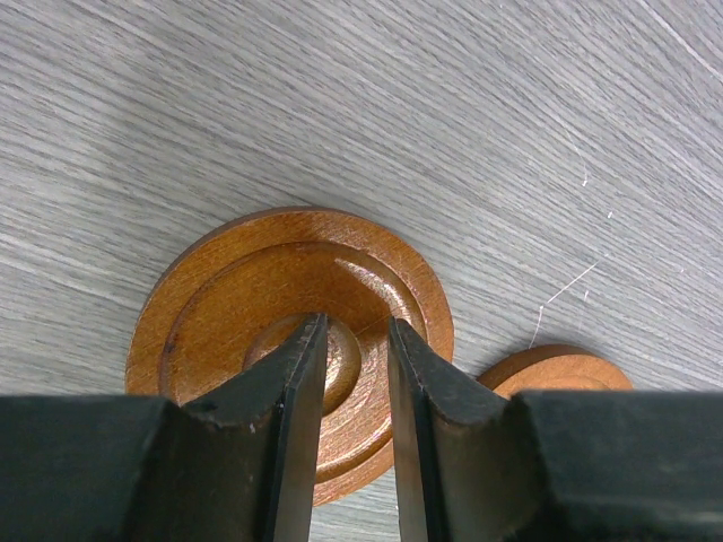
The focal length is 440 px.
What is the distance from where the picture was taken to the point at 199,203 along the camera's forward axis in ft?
0.43

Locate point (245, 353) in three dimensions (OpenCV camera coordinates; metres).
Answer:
(-0.037, 0.026, 0.142)

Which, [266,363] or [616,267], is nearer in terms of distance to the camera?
[266,363]

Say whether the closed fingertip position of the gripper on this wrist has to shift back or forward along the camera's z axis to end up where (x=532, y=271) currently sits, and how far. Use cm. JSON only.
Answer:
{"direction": "forward", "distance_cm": 3.0}

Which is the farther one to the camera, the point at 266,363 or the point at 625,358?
the point at 625,358

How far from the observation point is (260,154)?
13.5 centimetres

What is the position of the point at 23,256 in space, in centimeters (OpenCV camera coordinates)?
(-9.4, -0.4, 12.1)

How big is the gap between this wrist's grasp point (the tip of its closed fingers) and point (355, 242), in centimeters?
2.8

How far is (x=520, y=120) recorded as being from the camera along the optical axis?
159 millimetres

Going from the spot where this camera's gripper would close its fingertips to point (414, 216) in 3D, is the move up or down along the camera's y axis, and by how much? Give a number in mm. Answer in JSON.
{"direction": "up", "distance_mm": 37}

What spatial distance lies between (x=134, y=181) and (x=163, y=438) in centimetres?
11.1

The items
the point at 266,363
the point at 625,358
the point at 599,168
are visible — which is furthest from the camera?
the point at 625,358

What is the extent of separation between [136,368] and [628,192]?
19.8 cm

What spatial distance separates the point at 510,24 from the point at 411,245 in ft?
0.27

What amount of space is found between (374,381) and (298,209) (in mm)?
65

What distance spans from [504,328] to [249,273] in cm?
10.7

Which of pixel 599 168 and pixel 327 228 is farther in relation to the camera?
pixel 599 168

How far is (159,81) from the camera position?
12.1cm

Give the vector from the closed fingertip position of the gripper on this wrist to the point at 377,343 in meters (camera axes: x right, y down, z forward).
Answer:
(0.008, 0.007, 0.003)

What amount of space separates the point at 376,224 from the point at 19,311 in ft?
0.36

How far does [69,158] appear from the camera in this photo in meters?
0.12

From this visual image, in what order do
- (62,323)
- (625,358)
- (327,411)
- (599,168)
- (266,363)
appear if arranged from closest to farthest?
(266,363), (62,323), (327,411), (599,168), (625,358)

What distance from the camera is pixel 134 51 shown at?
118 mm

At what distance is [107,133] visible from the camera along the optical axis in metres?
0.12

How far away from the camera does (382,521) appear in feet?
0.62

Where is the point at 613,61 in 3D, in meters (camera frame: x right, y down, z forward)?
(0.096, -0.080, 0.166)

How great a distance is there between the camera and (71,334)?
0.13 m
